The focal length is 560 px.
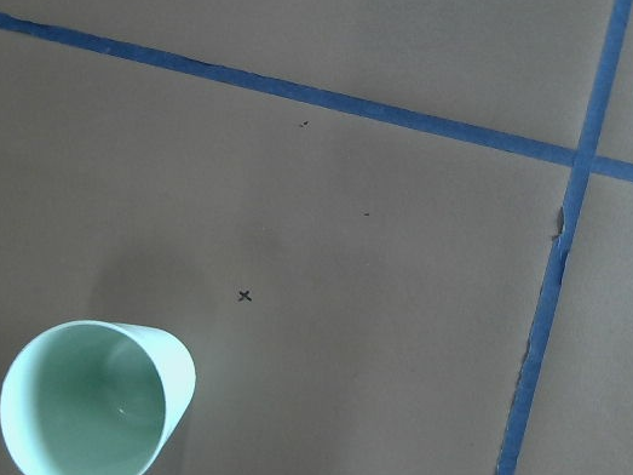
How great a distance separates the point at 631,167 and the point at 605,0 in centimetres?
9.7

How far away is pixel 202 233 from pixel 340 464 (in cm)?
15.3

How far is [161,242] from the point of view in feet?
1.073

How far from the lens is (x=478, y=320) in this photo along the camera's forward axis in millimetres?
315

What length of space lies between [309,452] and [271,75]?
21.8cm

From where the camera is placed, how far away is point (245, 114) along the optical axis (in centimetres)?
33.0

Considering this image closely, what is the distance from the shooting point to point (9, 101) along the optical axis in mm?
339

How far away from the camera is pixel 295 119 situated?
329 millimetres

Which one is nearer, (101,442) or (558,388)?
(101,442)

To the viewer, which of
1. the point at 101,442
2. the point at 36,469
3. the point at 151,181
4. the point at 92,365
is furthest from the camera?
the point at 151,181

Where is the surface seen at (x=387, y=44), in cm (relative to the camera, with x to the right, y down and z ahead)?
(4.2, -11.3, 32.9)

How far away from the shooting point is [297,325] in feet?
1.049

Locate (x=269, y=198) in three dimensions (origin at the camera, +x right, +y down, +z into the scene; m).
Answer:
(-0.028, -0.023, 0.326)

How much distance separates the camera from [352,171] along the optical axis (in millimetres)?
325

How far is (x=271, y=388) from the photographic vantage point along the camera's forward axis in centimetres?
31.8

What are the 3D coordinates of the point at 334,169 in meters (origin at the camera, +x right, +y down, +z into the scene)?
(0.010, -0.040, 0.326)

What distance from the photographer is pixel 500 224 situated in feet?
1.045

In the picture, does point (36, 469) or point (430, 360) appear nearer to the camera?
point (36, 469)

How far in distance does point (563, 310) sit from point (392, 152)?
0.130 meters

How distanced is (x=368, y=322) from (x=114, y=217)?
162mm

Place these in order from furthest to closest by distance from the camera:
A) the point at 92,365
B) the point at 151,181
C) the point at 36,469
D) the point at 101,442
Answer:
the point at 151,181 → the point at 92,365 → the point at 101,442 → the point at 36,469

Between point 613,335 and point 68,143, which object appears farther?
point 68,143

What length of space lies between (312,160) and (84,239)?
0.144 m
